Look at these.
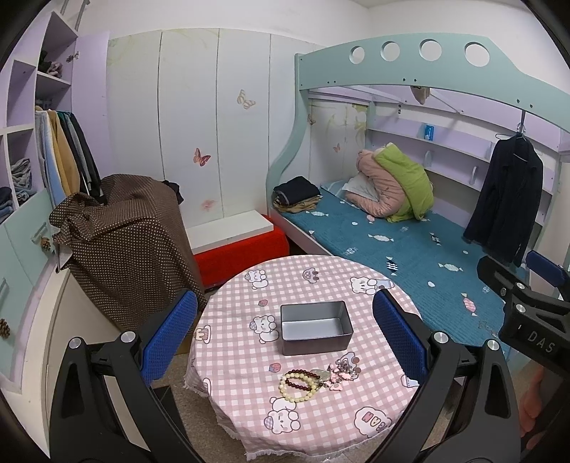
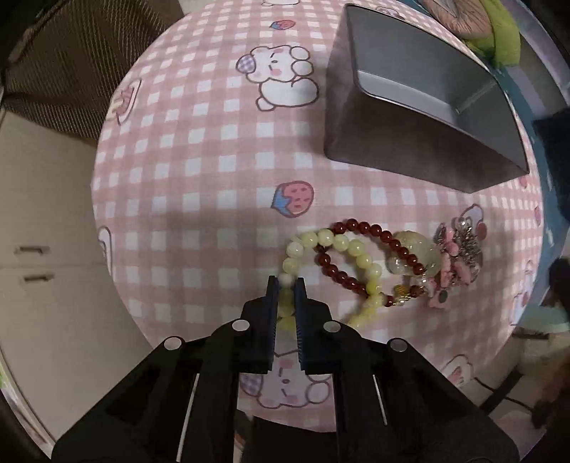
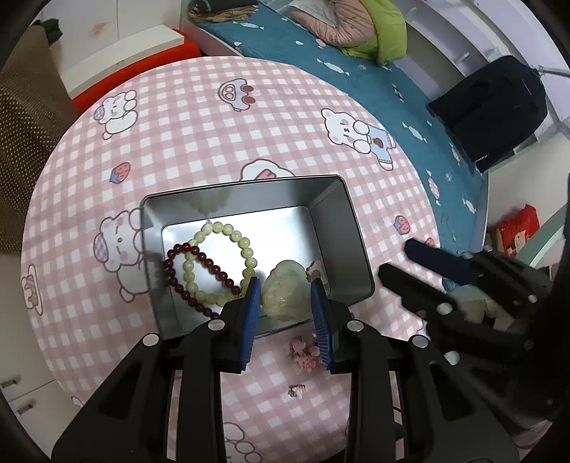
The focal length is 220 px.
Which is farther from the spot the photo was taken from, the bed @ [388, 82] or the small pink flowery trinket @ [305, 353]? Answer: The bed.
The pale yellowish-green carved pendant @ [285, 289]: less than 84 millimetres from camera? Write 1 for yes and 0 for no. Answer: 0
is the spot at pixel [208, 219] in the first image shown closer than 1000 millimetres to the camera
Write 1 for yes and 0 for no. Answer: 0
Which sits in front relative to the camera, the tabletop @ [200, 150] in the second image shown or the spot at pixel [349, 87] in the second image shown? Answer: The spot at pixel [349, 87] in the second image shown.
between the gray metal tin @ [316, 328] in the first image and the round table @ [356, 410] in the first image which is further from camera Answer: The gray metal tin.
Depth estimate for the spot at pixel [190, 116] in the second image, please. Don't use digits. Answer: One hundred thirty-four millimetres.
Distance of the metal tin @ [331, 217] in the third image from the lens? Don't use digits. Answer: One hundred eighty-two millimetres.
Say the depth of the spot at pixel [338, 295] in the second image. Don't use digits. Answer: One hundred twenty-seven millimetres.
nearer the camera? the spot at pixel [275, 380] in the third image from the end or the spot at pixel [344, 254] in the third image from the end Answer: The spot at pixel [275, 380] in the third image from the end.
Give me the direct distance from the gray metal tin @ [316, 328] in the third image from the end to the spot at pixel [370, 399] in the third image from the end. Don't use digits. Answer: Two hundred twelve millimetres.
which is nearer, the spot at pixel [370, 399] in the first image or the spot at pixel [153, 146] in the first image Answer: The spot at pixel [370, 399] in the first image.
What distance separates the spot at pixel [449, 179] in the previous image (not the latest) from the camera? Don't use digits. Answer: One hundred twenty-three millimetres.
